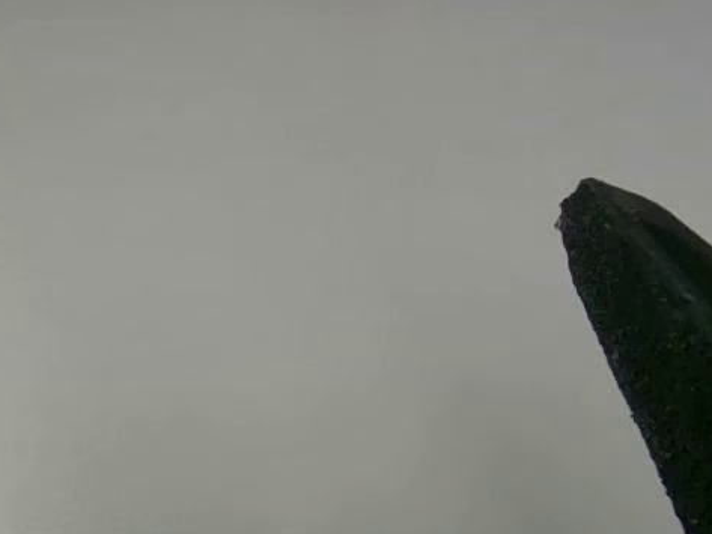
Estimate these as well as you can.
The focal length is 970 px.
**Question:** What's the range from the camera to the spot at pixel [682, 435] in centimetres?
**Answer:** 10.6 centimetres

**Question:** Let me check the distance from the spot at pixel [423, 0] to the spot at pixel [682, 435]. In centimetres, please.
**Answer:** 34.9 centimetres

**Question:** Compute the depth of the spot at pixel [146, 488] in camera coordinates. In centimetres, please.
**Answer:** 24.5 centimetres

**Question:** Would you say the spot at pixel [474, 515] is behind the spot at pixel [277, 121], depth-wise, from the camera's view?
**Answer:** no

